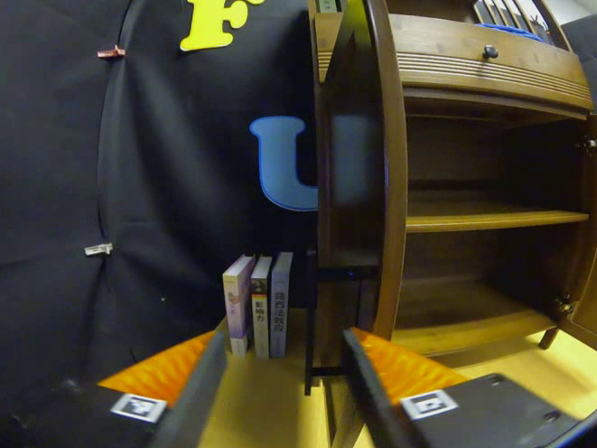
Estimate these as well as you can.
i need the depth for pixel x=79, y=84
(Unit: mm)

I'd say 569 mm.

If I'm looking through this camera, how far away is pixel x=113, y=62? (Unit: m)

The depth is 0.679 m.

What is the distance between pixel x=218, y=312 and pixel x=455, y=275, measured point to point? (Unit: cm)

About 80.1 cm apart.

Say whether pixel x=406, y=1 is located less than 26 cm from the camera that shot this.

No.

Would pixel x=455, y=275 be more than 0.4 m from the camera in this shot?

Yes.

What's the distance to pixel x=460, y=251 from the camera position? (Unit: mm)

Looks like 756 mm.

